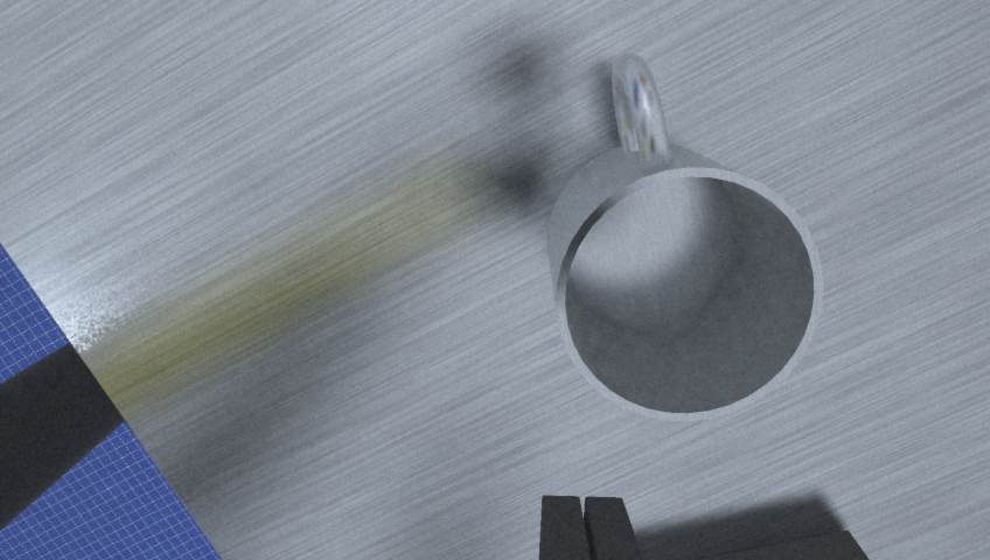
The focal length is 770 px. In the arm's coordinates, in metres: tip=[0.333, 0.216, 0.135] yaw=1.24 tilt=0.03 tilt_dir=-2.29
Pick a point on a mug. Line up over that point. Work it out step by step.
Mug: pixel (677, 271)
Going straight down, the gripper lands at: (548, 286)
Offset right in the image ≈ 0.055 m
Offset up in the image ≈ 0.009 m
Image right, in the arm's axes = (cos(yaw), sin(yaw)) = (cos(1.24), sin(1.24)) = (0.325, 0.946)
Image up, in the arm's axes = (-sin(yaw), cos(yaw)) = (-0.946, 0.325)
Move = offset right × image right + offset up × image up = 0.055 × (0.325, 0.946) + 0.009 × (-0.946, 0.325) = (0.009, 0.055) m
Goal = tip + move = (0.333, 0.216) + (0.009, 0.055) = (0.342, 0.271) m
Distance to move = √(0.009² + 0.055²) = 0.056 m
Lined up before moving (within 0.02 m)? 0.056 ≥ 0.02, so no
